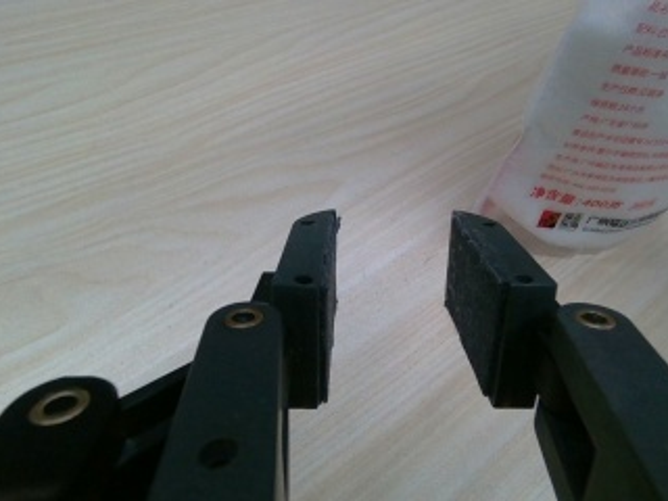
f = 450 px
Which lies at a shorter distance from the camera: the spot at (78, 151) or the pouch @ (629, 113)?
The pouch @ (629, 113).

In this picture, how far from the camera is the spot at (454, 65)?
Approximately 11.6 inches.

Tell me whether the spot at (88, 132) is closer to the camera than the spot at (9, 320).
Nope.

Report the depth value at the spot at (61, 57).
Approximately 10.2 inches.

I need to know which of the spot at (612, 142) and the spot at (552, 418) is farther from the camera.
The spot at (612, 142).

